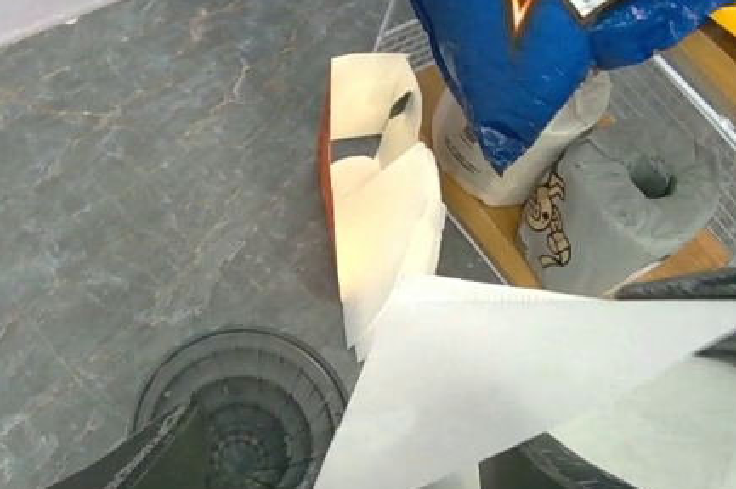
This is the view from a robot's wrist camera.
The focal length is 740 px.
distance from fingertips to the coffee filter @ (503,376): 1.5 inches
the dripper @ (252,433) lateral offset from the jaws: left 2.0 inches
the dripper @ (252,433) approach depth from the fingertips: 5.1 inches
